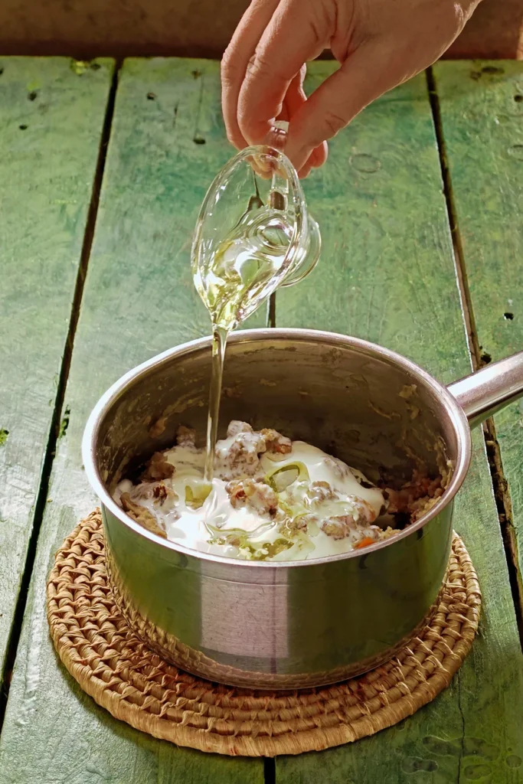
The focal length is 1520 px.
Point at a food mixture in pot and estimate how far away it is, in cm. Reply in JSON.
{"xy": [268, 498], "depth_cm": 66.6}
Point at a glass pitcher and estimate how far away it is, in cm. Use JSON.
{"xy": [253, 233], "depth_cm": 72.4}
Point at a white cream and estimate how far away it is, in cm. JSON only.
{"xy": [248, 517], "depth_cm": 66.4}
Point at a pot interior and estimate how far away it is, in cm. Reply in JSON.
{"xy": [286, 402], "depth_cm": 72.6}
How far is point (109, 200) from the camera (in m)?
0.939
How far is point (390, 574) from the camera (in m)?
0.587
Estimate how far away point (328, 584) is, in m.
0.575
